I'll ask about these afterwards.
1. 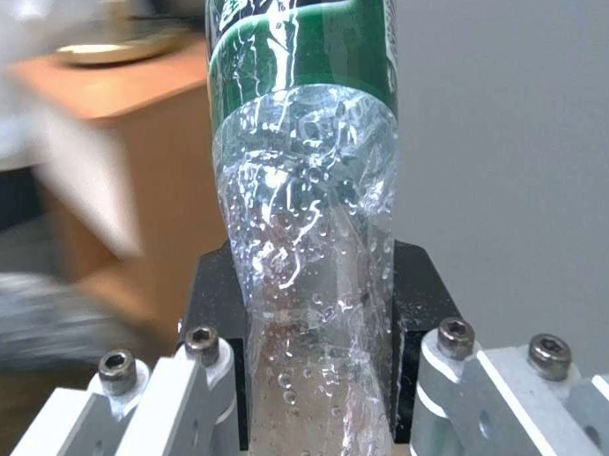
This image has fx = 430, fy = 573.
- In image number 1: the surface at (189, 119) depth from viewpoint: 57.4 cm
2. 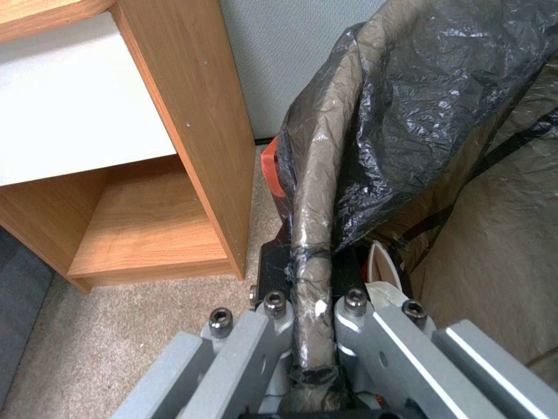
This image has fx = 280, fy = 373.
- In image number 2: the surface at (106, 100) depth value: 32.4 cm
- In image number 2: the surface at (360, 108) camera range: 12.3 cm
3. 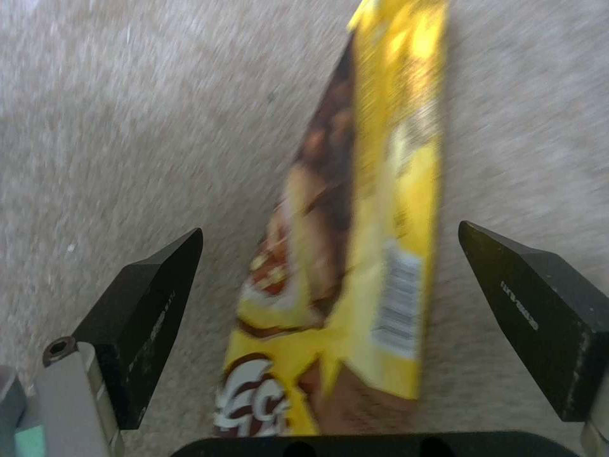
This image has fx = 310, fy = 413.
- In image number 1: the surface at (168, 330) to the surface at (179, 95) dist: 27.0 cm
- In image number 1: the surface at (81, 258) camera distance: 88.4 cm
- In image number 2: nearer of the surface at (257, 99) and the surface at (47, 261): The surface at (47, 261)
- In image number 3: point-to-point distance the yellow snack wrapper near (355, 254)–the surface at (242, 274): 7.3 cm
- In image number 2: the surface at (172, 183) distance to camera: 66.6 cm
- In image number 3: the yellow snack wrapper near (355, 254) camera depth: 11.2 cm
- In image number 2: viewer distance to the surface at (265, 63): 64.2 cm
